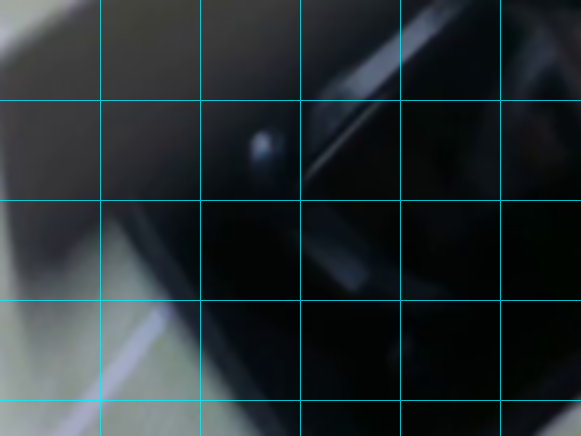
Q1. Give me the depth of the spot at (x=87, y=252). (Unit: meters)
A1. The image puts the spot at (x=87, y=252) at a depth of 0.148 meters.

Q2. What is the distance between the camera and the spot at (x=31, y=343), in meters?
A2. From the look of it, the spot at (x=31, y=343) is 0.146 meters from the camera.

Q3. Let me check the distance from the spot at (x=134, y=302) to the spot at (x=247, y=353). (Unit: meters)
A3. Going straight from the spot at (x=134, y=302) to the spot at (x=247, y=353) covers 0.019 meters.

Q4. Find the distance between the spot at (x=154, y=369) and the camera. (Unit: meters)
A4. The camera is separated from the spot at (x=154, y=369) by 0.143 meters.

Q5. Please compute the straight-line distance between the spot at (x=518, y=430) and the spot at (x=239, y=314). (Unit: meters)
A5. The segment joining the spot at (x=518, y=430) and the spot at (x=239, y=314) has a length of 0.042 meters.

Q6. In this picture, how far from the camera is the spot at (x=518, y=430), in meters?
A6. The depth of the spot at (x=518, y=430) is 0.133 meters.

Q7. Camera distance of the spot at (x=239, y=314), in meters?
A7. From the viewpoint of this photo, the spot at (x=239, y=314) is 0.140 meters away.

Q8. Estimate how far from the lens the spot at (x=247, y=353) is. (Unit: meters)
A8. The spot at (x=247, y=353) lies at roughly 0.139 meters from the camera.

